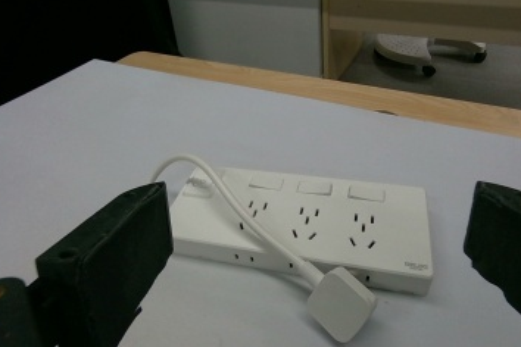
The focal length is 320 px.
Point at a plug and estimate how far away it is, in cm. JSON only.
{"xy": [340, 300], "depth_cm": 19.9}
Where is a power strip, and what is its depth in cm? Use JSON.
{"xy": [351, 224], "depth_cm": 24.8}
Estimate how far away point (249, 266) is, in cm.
25.5
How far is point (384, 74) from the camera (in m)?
1.782
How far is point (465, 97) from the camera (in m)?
1.550
